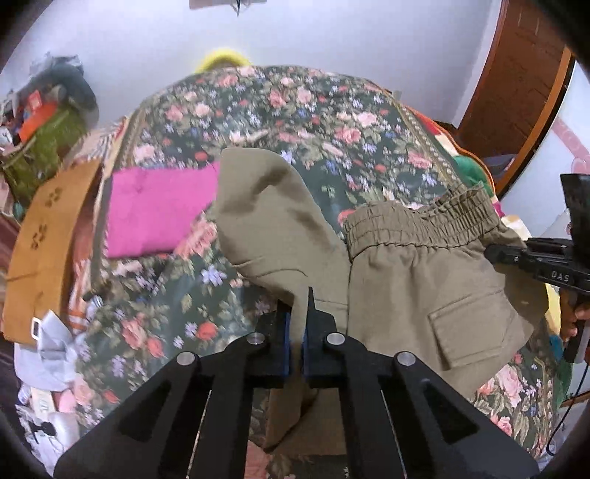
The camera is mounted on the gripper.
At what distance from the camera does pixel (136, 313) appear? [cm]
about 23.2 cm
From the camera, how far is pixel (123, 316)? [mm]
about 221 mm
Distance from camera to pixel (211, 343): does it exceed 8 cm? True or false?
true
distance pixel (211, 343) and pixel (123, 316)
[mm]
about 164 mm
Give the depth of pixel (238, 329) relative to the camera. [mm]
about 176 mm
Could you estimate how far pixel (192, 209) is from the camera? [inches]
about 13.5 in
